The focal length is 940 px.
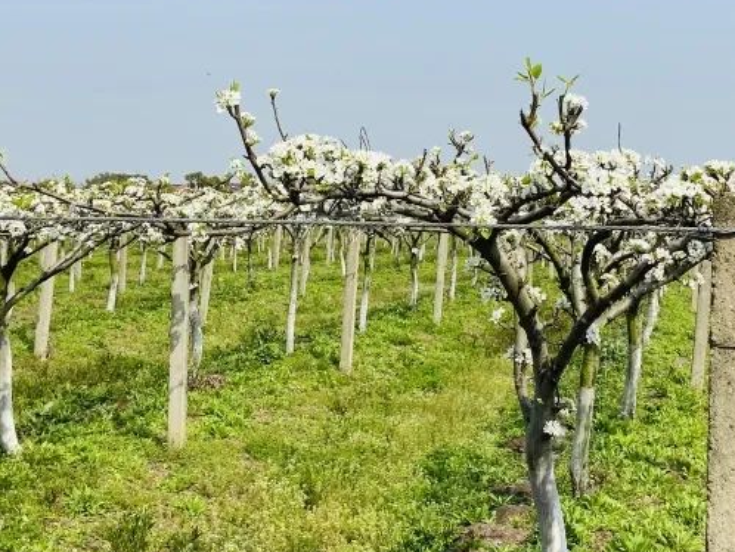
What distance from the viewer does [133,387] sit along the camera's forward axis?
66.7 ft

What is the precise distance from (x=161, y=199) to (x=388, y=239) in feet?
82.9

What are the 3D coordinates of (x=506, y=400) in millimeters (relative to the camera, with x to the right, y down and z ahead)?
(2869, 2514, 19271)

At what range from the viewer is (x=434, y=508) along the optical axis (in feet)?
42.3

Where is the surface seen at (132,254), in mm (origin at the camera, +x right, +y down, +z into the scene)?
(-13681, -1375, 56283)

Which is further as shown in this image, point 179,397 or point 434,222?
point 179,397

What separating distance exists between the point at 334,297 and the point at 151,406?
16.7 m

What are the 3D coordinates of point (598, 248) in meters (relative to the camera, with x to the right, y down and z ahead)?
(2.47, -0.29, 9.86)

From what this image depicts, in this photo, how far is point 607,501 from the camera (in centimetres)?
1254

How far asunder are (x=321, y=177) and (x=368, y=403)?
11418mm

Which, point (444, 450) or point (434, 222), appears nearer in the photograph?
point (434, 222)

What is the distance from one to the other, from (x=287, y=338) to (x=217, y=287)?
47.1 ft

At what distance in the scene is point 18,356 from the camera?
2381cm

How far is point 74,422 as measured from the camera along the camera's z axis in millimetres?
17361

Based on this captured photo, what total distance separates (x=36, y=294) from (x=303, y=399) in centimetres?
1798

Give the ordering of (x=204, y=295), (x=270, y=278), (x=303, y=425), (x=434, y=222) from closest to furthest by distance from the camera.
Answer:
1. (x=434, y=222)
2. (x=303, y=425)
3. (x=204, y=295)
4. (x=270, y=278)

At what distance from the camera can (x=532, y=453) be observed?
8515 millimetres

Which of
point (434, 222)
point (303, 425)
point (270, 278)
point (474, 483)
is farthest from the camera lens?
point (270, 278)

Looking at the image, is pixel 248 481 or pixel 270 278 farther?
pixel 270 278

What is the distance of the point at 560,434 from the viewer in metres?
8.09

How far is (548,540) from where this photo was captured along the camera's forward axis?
8410mm

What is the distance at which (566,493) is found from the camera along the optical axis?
43.4ft

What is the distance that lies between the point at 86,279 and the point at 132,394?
24.2 metres
